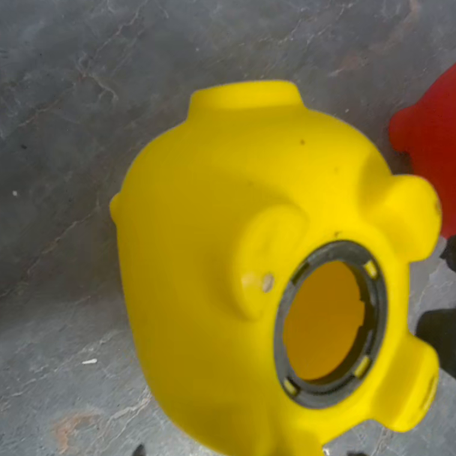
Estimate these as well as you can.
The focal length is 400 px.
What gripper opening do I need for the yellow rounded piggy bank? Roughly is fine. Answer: 12 cm
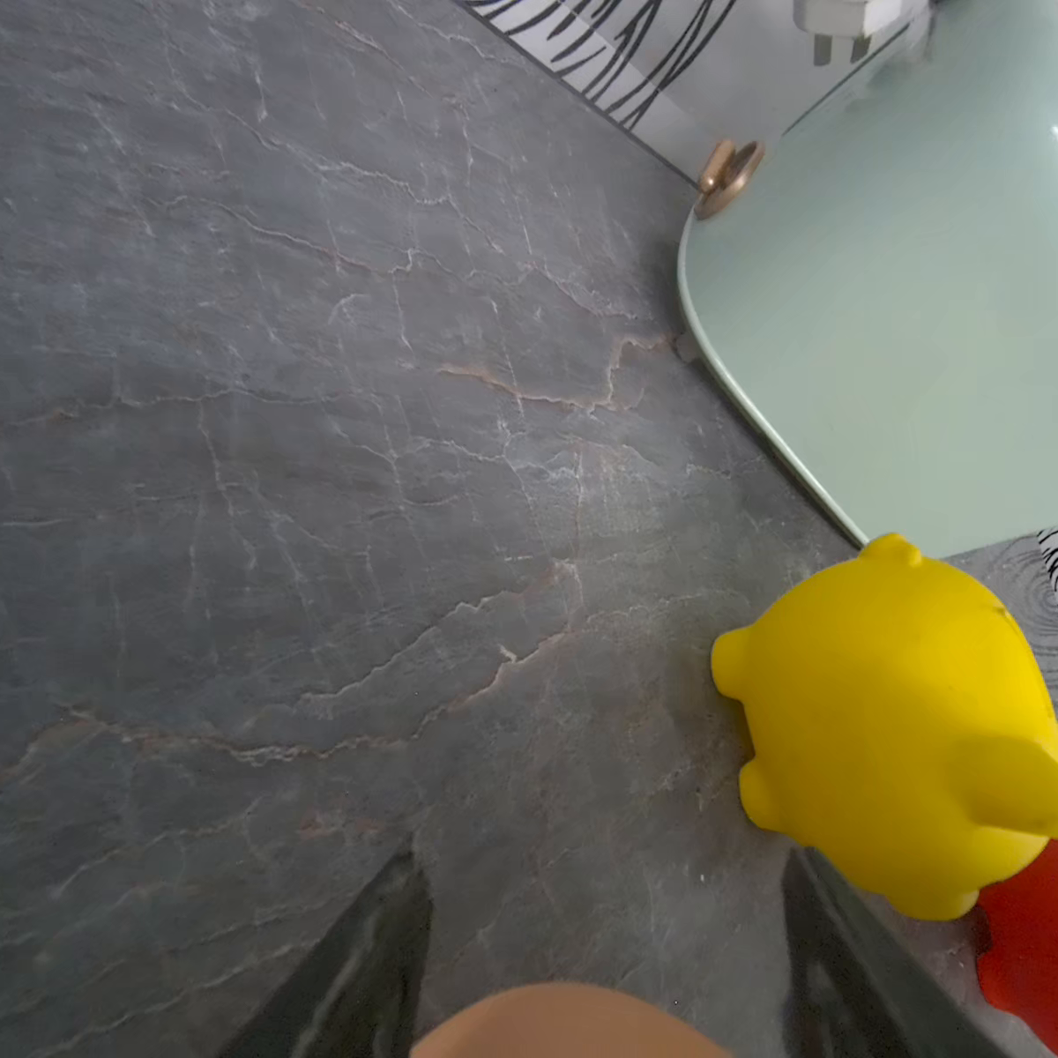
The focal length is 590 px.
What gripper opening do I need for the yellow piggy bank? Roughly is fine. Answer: 11 cm
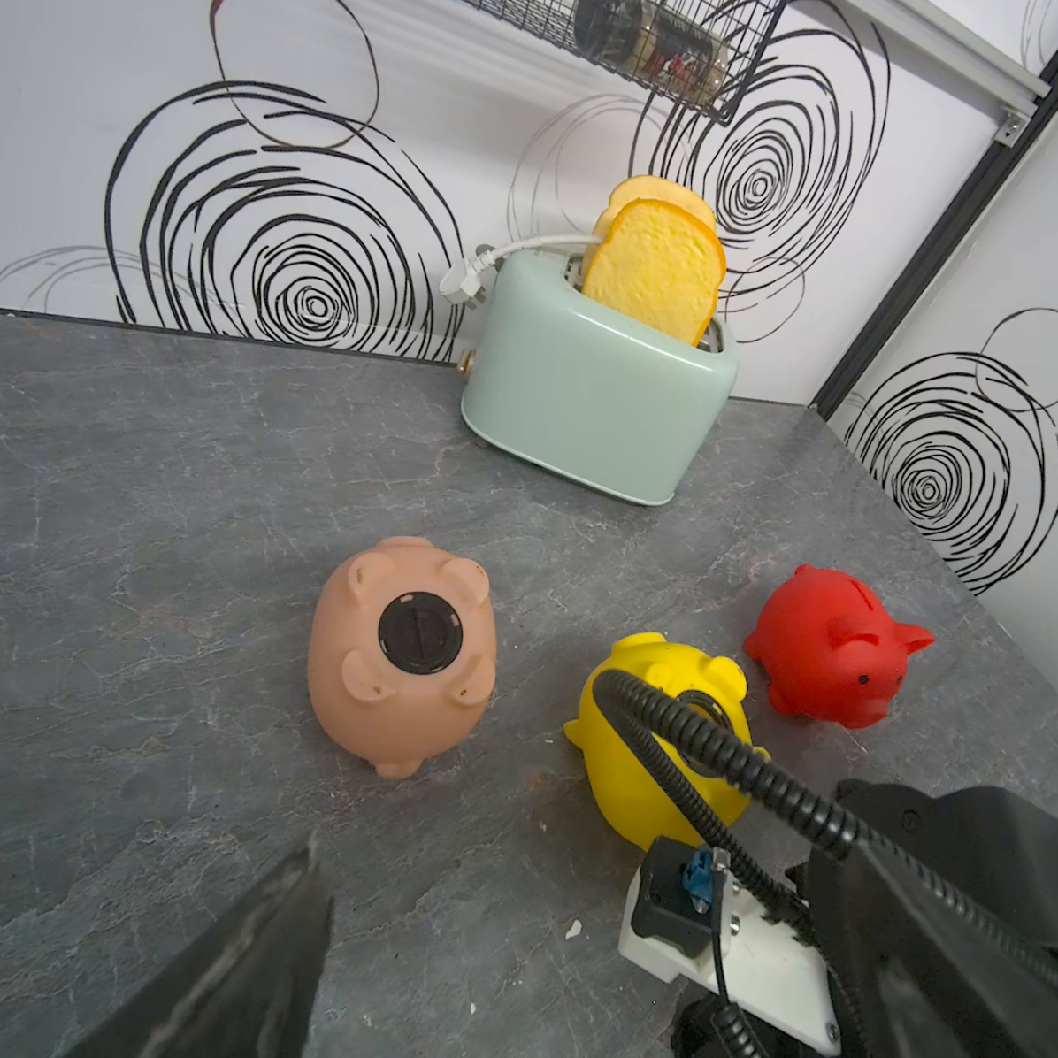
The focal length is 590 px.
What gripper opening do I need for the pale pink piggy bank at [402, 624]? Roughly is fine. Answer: 10 cm
